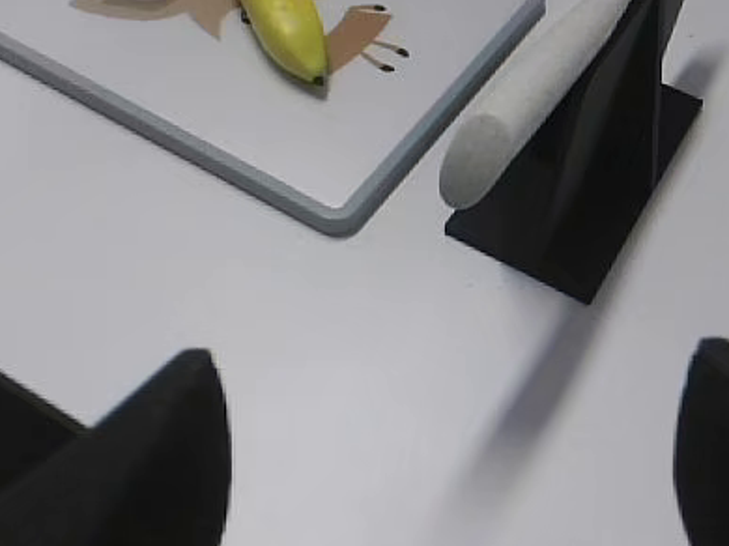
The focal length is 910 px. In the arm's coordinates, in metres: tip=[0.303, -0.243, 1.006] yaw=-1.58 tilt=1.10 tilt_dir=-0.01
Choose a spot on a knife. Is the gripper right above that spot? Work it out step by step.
Knife: pixel (541, 85)
Spot straight below the gripper: below the picture
Gap right in the picture ≈ 0.030 m
Gap up in the picture ≈ 0.159 m
Picture right, in the arm's axes = (cos(yaw), sin(yaw)) = (cos(-1.58), sin(-1.58)) = (-0.009, -1.000)
Picture up, in the arm's axes = (-sin(yaw), cos(yaw)) = (1.000, -0.009)
Move = gap right × picture right + gap up × picture up = 0.030 × (-0.009, -1.000) + 0.159 × (1.000, -0.009) = (0.159, -0.031) m
Target = tip + move = (0.303, -0.243) + (0.159, -0.031) = (0.462, -0.274) m
Length of the move = √(0.159² + (-0.031)²) = 0.162 m
Lined up (within 0.02 m)? 0.162 ≥ 0.02, so no
